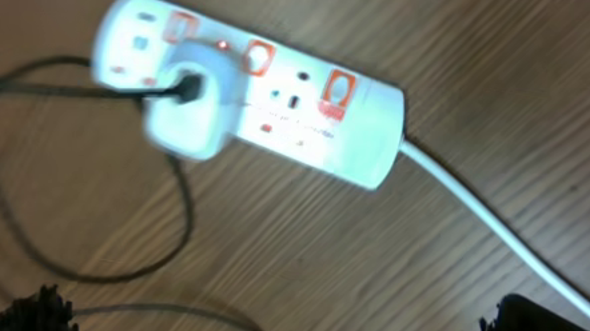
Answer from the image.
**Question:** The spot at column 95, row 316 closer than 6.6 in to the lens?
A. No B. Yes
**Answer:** A.

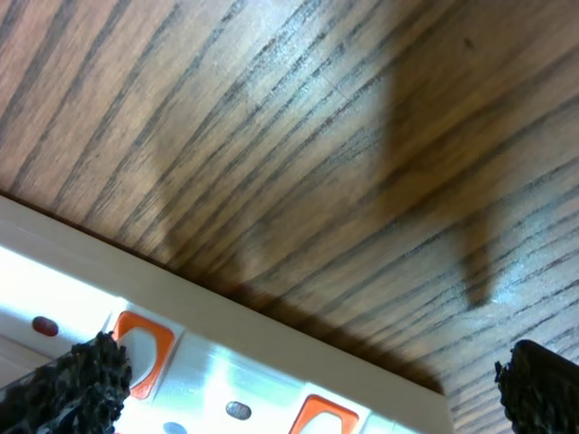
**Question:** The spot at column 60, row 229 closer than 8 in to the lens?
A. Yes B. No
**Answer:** A.

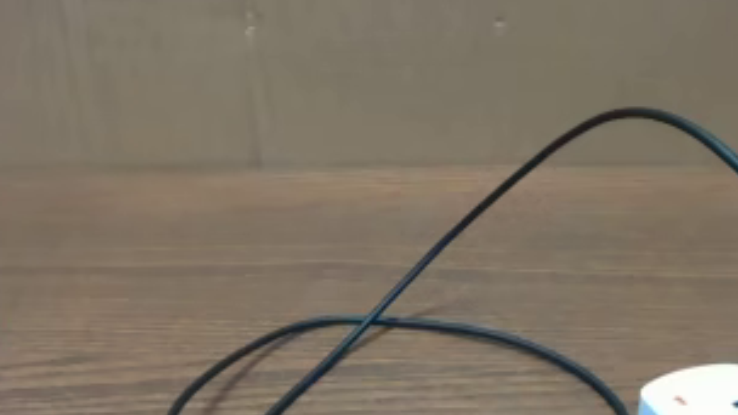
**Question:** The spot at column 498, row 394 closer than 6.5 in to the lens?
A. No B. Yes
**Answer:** A.

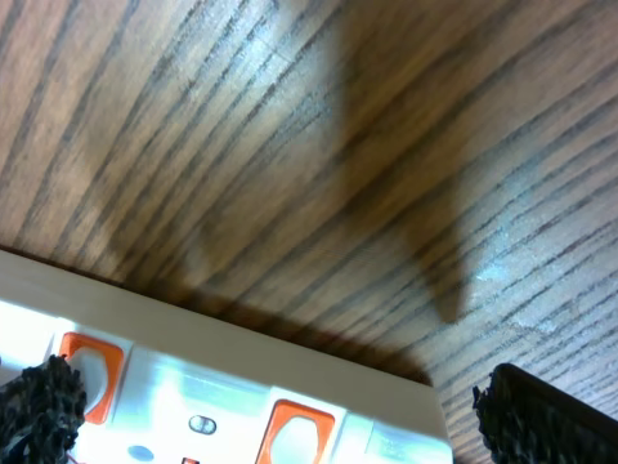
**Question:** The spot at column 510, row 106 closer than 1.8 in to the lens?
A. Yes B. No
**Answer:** B.

